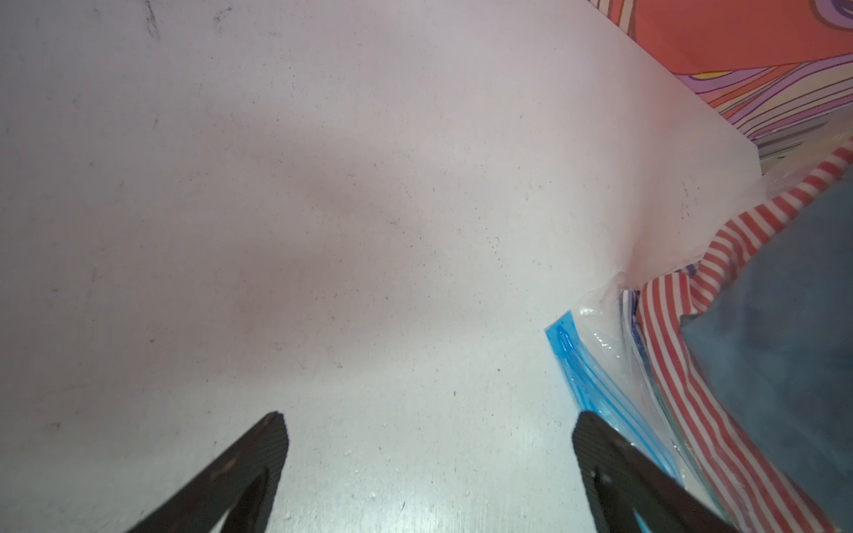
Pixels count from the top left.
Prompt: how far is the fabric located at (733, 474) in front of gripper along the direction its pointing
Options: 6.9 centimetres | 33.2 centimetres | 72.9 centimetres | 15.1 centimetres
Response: 6.9 centimetres

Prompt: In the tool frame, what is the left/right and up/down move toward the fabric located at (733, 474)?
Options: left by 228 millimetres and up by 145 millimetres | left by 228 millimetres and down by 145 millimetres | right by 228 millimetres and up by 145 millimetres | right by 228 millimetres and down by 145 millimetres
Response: right by 228 millimetres and down by 145 millimetres

